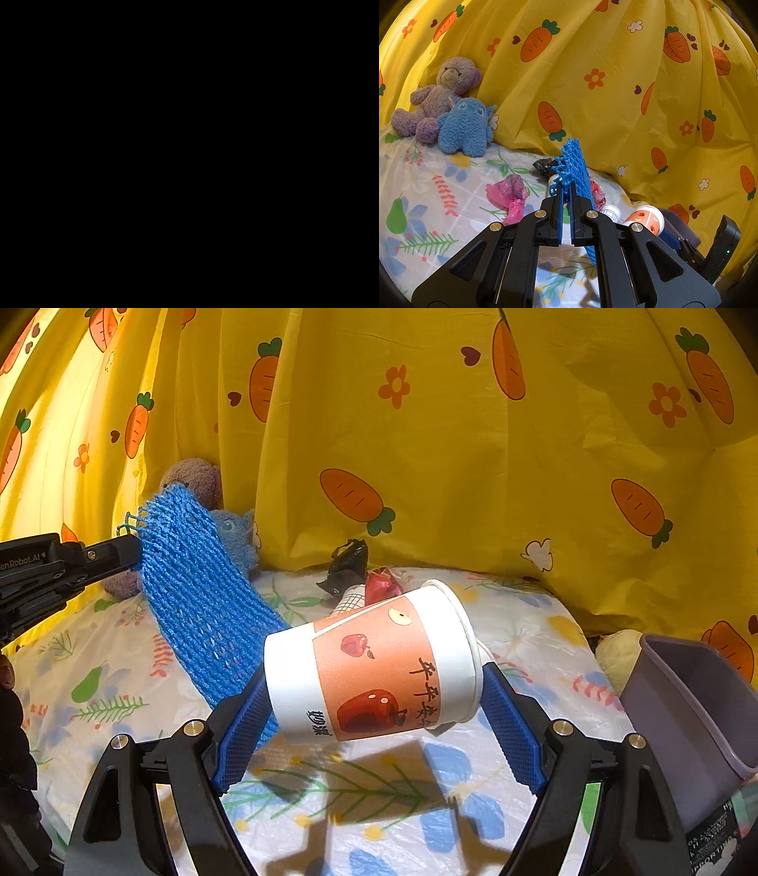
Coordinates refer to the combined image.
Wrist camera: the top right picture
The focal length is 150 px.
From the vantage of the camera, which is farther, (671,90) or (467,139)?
(671,90)

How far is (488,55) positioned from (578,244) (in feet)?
2.052

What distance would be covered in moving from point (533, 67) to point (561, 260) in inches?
18.85

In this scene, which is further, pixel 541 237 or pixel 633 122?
pixel 633 122

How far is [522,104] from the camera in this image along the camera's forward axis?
1.321ft

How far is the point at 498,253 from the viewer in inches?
1.98

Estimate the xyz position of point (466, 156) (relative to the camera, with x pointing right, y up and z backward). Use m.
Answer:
(-0.299, -0.015, -0.356)

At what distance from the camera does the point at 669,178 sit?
64.4cm

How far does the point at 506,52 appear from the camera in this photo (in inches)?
14.17

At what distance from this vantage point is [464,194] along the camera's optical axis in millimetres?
251

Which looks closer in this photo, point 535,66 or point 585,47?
point 535,66

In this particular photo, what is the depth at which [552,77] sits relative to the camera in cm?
45.4

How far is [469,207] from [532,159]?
0.300 metres

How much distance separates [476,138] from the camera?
368 millimetres

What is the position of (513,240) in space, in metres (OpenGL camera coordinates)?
(-0.029, -0.048, -0.063)

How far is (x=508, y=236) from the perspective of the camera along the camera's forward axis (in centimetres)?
6.3

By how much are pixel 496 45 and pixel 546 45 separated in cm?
21.4

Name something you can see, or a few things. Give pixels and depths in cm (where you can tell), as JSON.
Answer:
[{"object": "pink bag", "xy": [509, 197], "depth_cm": 27.4}, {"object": "blue net", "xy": [573, 163]}, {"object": "curtain", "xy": [592, 71], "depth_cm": 47.3}, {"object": "bed", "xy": [426, 194]}]
